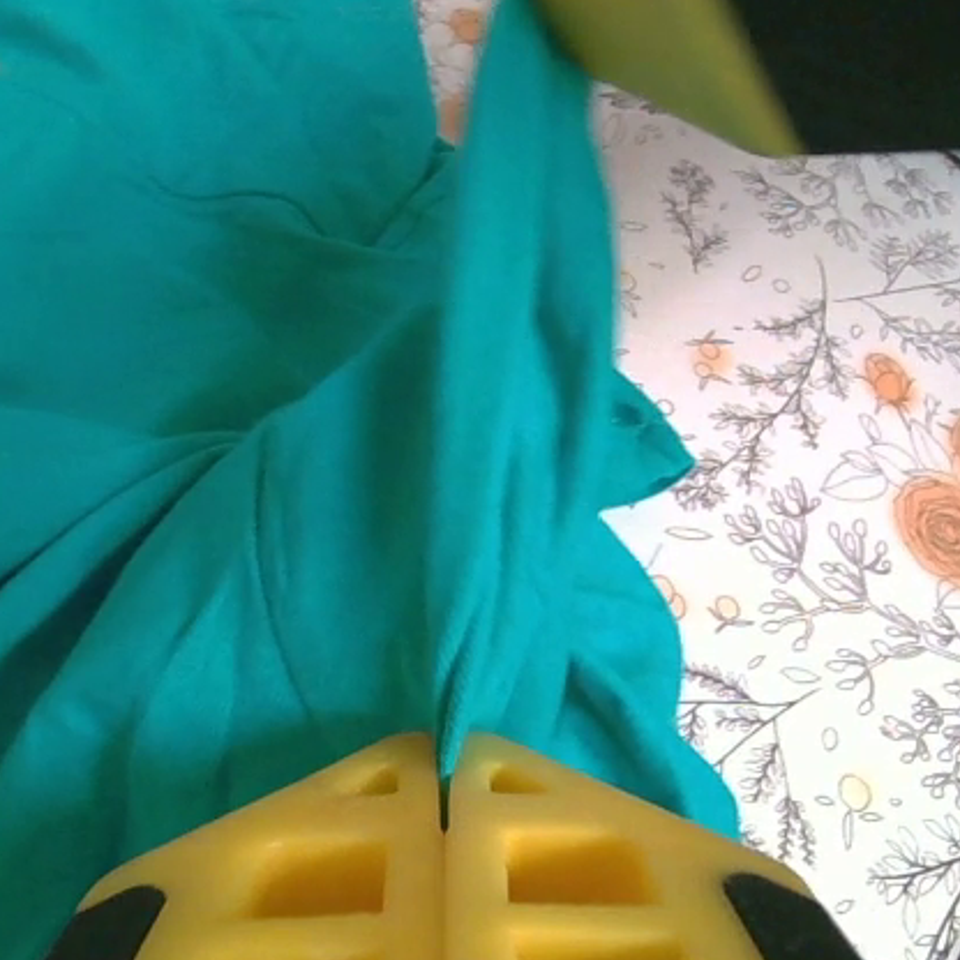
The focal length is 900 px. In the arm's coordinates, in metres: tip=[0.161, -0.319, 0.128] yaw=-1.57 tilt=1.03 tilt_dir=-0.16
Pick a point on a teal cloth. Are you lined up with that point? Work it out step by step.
Teal cloth: pixel (287, 340)
Going straight down, the gripper lands at: (442, 780)
Gap right in the picture ≈ -0.016 m
Gap up in the picture ≈ 0.128 m
Picture right, in the arm's axes = (cos(yaw), sin(yaw)) = (cos(-1.57), sin(-1.57)) = (0.001, -1.000)
Picture up, in the arm's axes = (-sin(yaw), cos(yaw)) = (1.000, 0.001)
Move = gap right * picture right + gap up * picture up = -0.016 * (0.001, -1.000) + 0.128 * (1.000, 0.001) = (0.128, 0.016) m
Target = tip + move = (0.161, -0.319) + (0.128, 0.016) = (0.289, -0.303) m
Length of the move = sqrt(0.128^2 + 0.016^2) = 0.129 m
Lined up (within 0.02 m)? 0.129 >= 0.02, so no
